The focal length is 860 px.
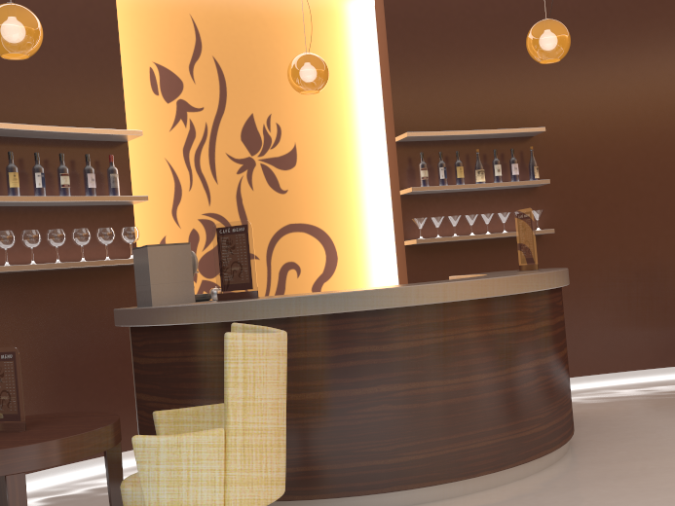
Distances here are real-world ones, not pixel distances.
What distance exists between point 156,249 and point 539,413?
7.54 feet

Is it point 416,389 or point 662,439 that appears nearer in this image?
point 416,389

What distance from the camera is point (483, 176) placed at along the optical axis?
7212mm

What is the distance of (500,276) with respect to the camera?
4515mm

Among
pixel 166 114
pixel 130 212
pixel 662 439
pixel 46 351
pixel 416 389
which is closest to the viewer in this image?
pixel 416 389

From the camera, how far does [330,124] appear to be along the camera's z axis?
7.77m

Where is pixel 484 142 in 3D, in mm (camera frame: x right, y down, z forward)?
(1269, -954, 7393)

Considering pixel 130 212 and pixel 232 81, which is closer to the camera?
pixel 130 212

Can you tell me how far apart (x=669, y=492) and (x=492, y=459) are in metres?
0.88

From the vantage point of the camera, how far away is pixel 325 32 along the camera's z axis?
7.81m

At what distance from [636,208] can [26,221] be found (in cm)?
500

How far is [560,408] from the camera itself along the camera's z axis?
193 inches

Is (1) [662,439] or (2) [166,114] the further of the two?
(2) [166,114]

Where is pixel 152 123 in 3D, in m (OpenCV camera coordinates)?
(-1.48, -1.04, 7.07)

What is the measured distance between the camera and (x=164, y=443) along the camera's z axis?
308cm

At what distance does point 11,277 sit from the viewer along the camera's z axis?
5603 mm

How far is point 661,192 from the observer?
7540mm

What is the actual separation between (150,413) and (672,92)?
212 inches

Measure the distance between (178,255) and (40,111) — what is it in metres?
1.68

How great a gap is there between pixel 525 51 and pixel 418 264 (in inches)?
83.7

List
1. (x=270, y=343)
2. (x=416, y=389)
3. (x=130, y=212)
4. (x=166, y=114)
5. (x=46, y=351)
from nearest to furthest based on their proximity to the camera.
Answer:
(x=270, y=343) → (x=416, y=389) → (x=46, y=351) → (x=130, y=212) → (x=166, y=114)

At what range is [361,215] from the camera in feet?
25.8

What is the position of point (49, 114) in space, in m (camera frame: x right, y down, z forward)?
(-1.90, -0.92, 5.86)
